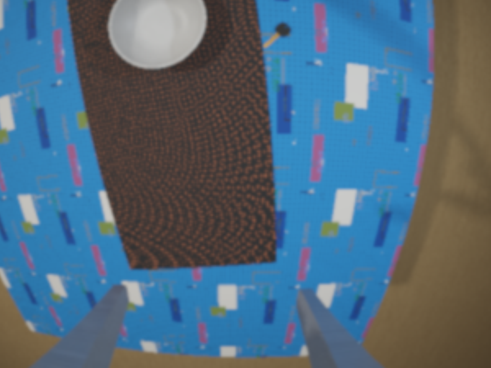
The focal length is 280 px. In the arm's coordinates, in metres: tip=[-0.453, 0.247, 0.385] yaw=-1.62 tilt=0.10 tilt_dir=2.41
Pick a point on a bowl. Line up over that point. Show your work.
Bowl: at (157, 22)
Spot straight below the gripper: (229, 147)
Error right in the image ≈ -0.111 m
Error up in the image ≈ 0.203 m
Image right, in the arm's axes = (cos(yaw), sin(yaw)) = (cos(-1.62), sin(-1.62)) = (-0.049, -0.999)
Image up, in the arm's axes = (-sin(yaw), cos(yaw)) = (0.999, -0.049)
Move = error right × image right + error up × image up = -0.111 × (-0.049, -0.999) + 0.203 × (0.999, -0.049) = (0.208, 0.101) m
Target = tip + move = (-0.453, 0.247) + (0.208, 0.101) = (-0.245, 0.348) m
Length of the move = √(0.208² + 0.101²) = 0.231 m
Lined up to begin with (within 0.02 m)? 0.231 ≥ 0.02, so no
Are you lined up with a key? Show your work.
Key: at (279, 31)
Spot straight below the gripper: (229, 147)
Error right in the image ≈ 0.070 m
Error up in the image ≈ 0.188 m
Image right, in the arm's axes = (cos(yaw), sin(yaw)) = (cos(-1.62), sin(-1.62)) = (-0.049, -0.999)
Image up, in the arm's axes = (-sin(yaw), cos(yaw)) = (0.999, -0.049)
Move = error right × image right + error up × image up = 0.070 × (-0.049, -0.999) + 0.188 × (0.999, -0.049) = (0.184, -0.079) m
Target = tip + move = (-0.453, 0.247) + (0.184, -0.079) = (-0.269, 0.168) m
Length of the move = √(0.184² + (-0.079)²) = 0.200 m
Lined up (within 0.02 m)? 0.200 ≥ 0.02, so no
